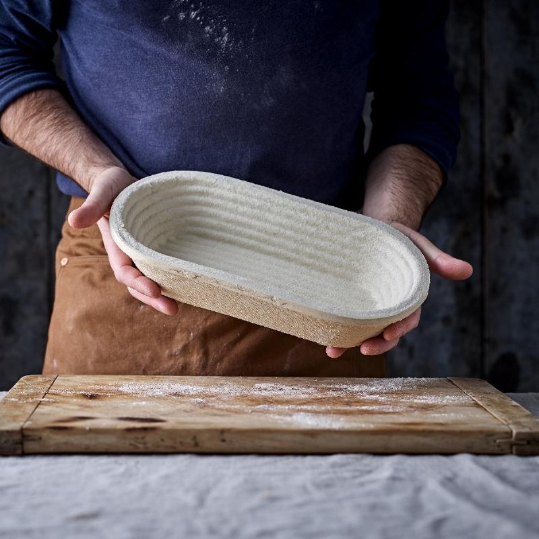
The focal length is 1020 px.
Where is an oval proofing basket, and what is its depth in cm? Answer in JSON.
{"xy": [269, 257], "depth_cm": 117.4}
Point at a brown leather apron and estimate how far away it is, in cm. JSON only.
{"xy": [162, 337], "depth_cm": 118.2}
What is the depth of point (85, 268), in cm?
122.1
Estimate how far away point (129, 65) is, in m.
1.171
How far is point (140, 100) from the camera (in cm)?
117.9
